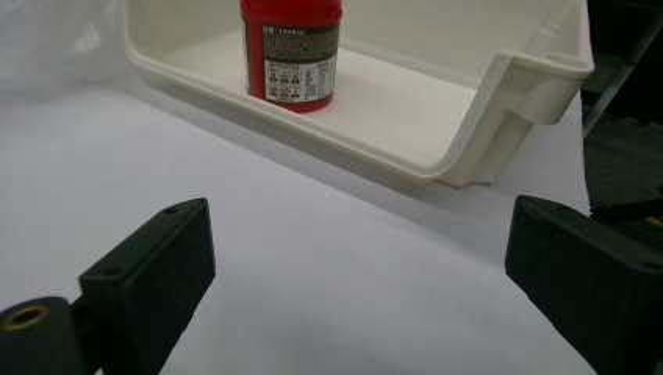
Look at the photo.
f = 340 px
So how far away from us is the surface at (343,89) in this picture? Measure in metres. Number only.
0.279
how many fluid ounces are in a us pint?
there are 16 us fluid ounces in a us pint.
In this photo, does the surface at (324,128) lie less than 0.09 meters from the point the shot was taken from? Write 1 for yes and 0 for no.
0
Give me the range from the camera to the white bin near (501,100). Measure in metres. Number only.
0.149
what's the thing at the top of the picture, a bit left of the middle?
it's a red container with a printed label on it.
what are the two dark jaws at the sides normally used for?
they're gripper fingers, used for grabbing and holding things.
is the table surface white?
yes, it's white.
